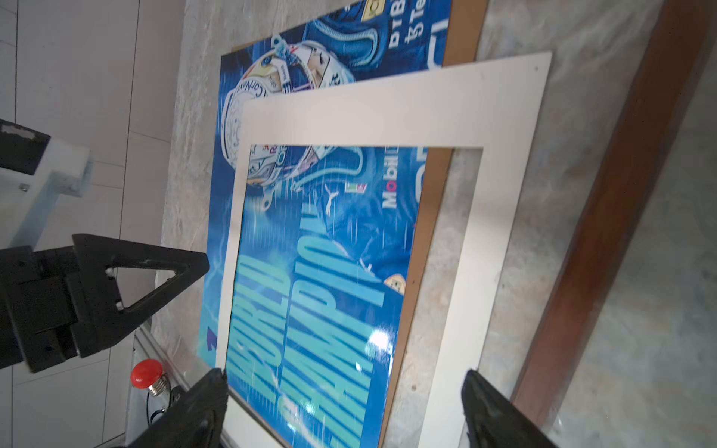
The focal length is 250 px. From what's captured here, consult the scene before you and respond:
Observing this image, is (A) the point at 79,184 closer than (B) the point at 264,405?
Yes

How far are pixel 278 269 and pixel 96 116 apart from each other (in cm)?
43.2

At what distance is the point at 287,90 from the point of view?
0.268m

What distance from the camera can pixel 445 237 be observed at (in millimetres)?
178

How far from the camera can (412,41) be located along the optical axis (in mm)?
190

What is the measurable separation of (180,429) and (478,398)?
0.285ft

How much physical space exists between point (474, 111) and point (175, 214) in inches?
18.46

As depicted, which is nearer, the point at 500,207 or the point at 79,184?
the point at 500,207

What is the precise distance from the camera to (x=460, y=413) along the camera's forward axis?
174 millimetres

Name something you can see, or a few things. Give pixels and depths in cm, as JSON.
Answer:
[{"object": "red button", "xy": [146, 372], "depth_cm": 42.9}, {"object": "brown backing board", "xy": [461, 31], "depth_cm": 17.0}]

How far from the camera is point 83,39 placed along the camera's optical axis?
1.272ft

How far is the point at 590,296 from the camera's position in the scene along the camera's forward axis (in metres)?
0.136

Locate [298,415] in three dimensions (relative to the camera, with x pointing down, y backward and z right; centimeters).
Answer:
(17.1, -26.4, -5.0)

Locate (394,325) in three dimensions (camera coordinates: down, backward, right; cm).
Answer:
(6.3, -20.1, 3.8)

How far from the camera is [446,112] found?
176mm

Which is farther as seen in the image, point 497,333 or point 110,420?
point 110,420

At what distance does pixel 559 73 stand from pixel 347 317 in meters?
0.212

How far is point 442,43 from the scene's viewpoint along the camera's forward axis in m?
0.177
